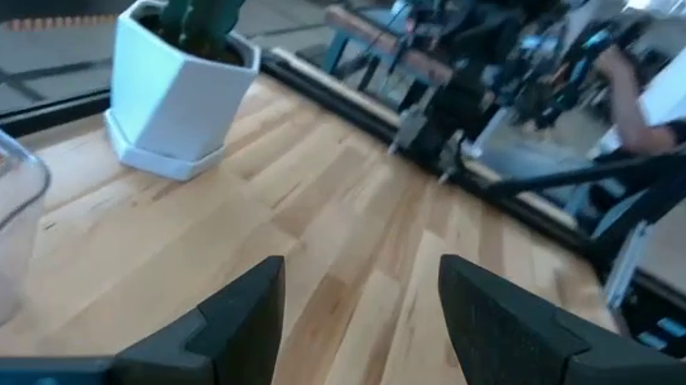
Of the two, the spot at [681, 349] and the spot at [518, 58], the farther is the spot at [681, 349].
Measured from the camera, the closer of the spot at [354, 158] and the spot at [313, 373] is the spot at [313, 373].
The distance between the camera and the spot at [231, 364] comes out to 63 mm.
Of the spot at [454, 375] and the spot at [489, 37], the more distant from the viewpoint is the spot at [489, 37].
